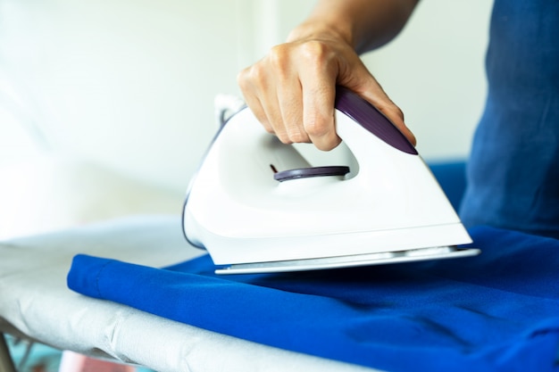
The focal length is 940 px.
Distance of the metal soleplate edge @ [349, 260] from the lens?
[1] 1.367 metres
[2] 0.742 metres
[2]
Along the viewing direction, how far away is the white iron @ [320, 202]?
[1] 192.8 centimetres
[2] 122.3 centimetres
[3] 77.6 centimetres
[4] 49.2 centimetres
[3]
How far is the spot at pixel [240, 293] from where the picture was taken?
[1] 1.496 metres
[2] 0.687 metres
[2]
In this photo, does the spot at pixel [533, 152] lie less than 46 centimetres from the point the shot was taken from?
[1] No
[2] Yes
[1]
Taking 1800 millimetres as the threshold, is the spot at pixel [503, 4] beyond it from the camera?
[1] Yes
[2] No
[2]
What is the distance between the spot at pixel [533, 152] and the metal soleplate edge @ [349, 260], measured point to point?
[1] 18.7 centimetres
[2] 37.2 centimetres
[2]
